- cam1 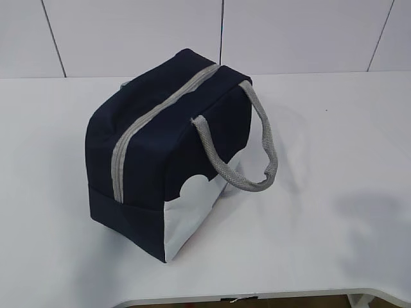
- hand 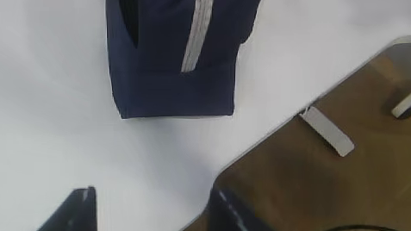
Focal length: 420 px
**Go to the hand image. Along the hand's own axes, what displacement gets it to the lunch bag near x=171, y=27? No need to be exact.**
2 cm to the right, then 1 cm up, then 26 cm forward

